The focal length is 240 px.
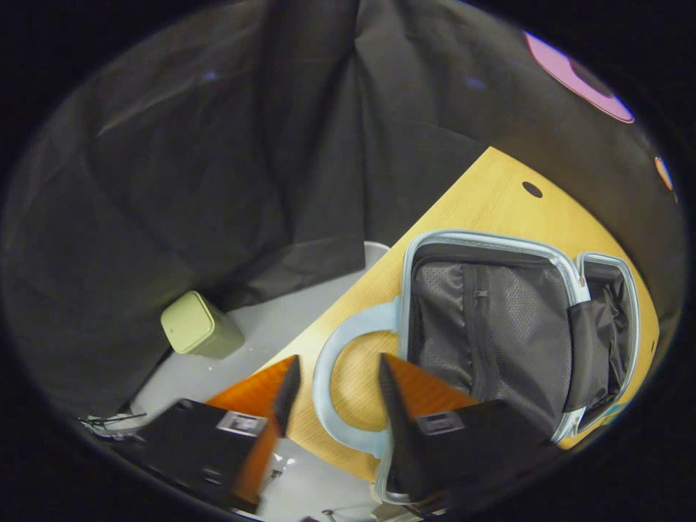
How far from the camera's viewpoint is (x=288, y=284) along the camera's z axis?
32.93 inches

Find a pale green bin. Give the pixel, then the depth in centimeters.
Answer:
(199,324), 58.3 centimeters

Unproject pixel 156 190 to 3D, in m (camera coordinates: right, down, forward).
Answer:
(-0.340, -0.148, 0.291)

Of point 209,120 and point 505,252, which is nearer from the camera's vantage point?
point 505,252

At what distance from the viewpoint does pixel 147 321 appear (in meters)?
0.528

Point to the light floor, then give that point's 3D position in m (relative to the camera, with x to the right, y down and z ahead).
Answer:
[281,327], at (-0.252, 0.287, 0.825)

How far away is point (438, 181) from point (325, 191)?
35.7 cm

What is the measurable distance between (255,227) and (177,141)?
13.43 inches

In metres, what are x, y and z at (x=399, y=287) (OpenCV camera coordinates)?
(0.055, 0.031, 0.238)

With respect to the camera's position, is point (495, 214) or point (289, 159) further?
point (289, 159)

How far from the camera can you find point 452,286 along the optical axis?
0.691ft

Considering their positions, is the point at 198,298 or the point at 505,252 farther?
the point at 198,298

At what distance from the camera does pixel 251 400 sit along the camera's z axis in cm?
7.5

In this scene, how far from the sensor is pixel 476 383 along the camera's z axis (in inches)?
6.01

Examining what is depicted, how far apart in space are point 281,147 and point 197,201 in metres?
0.235

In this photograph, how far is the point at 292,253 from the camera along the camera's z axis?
0.771 metres

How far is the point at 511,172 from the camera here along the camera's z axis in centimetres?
40.1

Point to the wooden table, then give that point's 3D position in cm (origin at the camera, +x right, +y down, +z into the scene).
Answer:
(499, 196), at (28.5, -14.0, 35.4)

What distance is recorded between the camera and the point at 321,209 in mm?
699

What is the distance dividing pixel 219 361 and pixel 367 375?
844mm

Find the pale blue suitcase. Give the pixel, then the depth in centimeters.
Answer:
(489, 319), 18.9 centimeters
